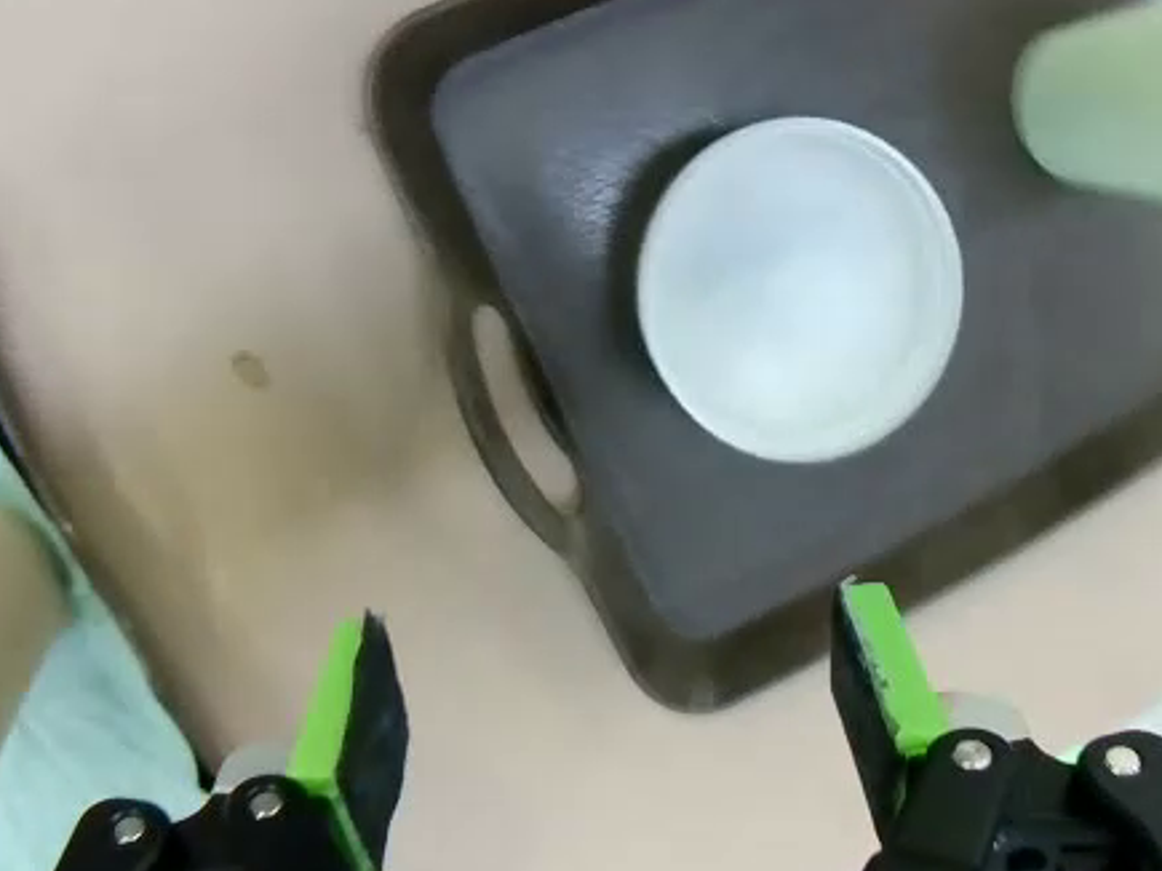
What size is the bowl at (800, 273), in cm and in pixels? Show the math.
Real span ~ 11.5 cm
Edge pixels: (798, 118), (798, 460)
Span in the image = 460 - 118 = 342 px
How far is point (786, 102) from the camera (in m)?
0.365
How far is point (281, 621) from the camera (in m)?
0.353
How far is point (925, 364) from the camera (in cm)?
33.5
